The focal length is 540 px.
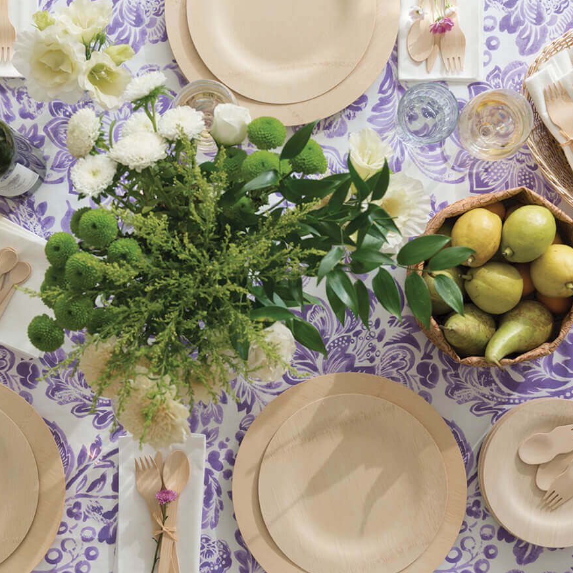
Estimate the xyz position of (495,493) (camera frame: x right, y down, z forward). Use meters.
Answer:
(0.35, 0.35, 0.90)

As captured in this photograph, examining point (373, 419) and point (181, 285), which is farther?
point (373, 419)

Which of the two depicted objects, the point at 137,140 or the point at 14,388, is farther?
the point at 14,388

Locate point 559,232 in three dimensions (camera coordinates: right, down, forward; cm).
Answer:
(44, -9, 86)

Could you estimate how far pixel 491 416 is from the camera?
3.13 ft

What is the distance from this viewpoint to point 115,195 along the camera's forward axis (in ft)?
2.05

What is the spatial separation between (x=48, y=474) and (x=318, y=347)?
0.56 metres

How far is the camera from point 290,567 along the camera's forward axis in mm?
893

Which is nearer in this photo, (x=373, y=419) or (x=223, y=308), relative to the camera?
(x=223, y=308)

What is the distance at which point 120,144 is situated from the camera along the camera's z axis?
0.56m

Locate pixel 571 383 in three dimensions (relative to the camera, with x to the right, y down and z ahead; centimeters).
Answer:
(51, 17, 95)

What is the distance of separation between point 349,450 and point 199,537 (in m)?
0.29

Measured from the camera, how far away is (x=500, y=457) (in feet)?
2.97

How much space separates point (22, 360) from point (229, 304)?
1.84 feet

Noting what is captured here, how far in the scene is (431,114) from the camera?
937mm

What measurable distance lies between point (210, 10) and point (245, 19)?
2.5 inches

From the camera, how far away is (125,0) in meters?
0.97

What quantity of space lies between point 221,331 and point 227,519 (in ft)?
1.65

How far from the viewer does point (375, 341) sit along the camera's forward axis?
0.95 metres

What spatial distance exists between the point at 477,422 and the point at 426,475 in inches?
5.4

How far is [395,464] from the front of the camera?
35.9 inches
